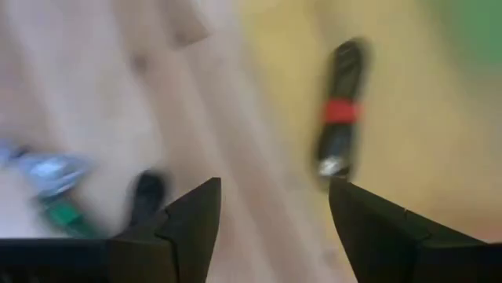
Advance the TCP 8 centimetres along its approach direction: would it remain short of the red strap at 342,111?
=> Yes
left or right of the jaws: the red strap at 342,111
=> Right
